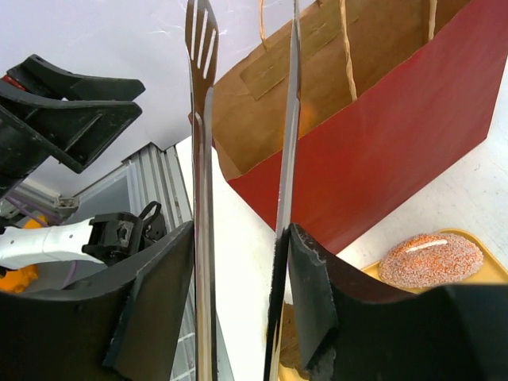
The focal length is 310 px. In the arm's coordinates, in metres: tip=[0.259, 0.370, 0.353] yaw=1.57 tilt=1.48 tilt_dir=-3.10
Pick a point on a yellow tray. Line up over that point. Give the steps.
Yellow tray: at (493, 273)
Spot straight below the gripper: (349, 336)
Offset right in the image ≈ 0.180 m
Offset up in the image ≈ 0.058 m
Image right, in the arm's axes = (cos(yaw), sin(yaw)) = (cos(1.57), sin(1.57)) = (0.001, 1.000)
Image up, in the arm's axes = (-sin(yaw), cos(yaw)) = (-1.000, 0.001)
Move = offset right * image right + offset up * image up = 0.180 * (0.001, 1.000) + 0.058 * (-1.000, 0.001) = (-0.058, 0.180) m
Target = tip + move = (0.259, 0.370) + (-0.058, 0.180) = (0.201, 0.550) m
Distance to move = sqrt((-0.058)^2 + 0.180^2) = 0.189 m
Already lined up (within 0.02 m)? 0.189 >= 0.02, so no
